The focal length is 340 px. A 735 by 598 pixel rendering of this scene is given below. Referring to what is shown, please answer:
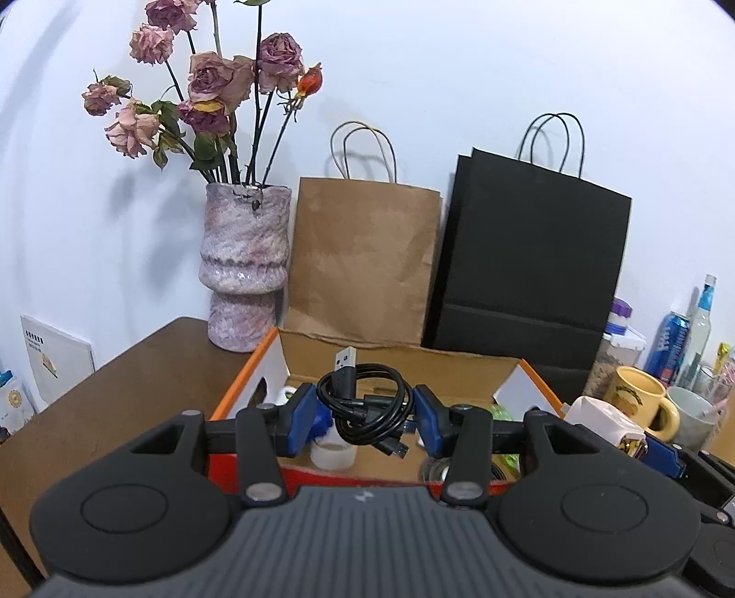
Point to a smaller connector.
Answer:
(398, 449)

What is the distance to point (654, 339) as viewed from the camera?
0.521m

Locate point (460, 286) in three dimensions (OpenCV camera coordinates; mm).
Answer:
(118, -26, 420)

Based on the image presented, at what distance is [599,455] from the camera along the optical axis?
63 millimetres

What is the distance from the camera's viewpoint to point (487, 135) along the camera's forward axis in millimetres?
458

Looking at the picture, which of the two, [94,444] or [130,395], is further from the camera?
[130,395]

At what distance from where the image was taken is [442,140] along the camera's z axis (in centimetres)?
47.0

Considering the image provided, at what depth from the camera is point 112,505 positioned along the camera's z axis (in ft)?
0.142

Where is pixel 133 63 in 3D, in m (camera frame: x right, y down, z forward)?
(-0.486, -0.509, 0.452)

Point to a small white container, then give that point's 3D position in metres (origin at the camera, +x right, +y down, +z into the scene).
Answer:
(332,452), at (-0.030, 0.131, 0.289)

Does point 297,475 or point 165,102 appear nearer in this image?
point 297,475

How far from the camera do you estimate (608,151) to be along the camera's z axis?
435mm

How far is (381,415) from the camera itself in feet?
0.458

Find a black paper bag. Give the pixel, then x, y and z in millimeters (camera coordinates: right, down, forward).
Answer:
(528,257), at (207, -64, 402)

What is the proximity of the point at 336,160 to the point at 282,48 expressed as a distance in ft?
0.718

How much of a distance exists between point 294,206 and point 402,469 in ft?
1.312

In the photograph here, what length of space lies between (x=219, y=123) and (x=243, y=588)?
405 millimetres

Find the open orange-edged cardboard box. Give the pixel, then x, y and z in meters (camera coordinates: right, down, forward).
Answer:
(250, 368), at (-0.111, 0.058, 0.313)

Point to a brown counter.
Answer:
[137,368]

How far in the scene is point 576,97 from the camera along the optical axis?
0.414 meters

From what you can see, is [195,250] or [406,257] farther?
[195,250]

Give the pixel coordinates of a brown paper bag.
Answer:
(362, 257)

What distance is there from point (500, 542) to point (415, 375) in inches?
15.56
